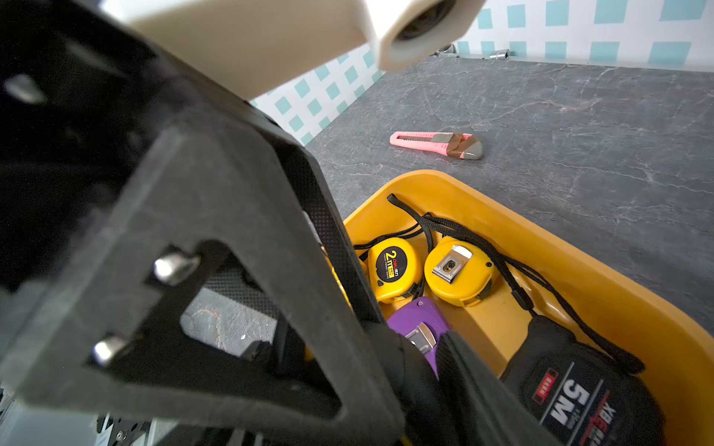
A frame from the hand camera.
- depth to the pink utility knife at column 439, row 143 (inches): 13.8
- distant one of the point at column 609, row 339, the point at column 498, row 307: point at column 498, row 307
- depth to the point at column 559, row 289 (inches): 7.2
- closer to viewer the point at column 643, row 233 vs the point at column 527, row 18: point at column 643, row 233
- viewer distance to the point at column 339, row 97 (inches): 25.5
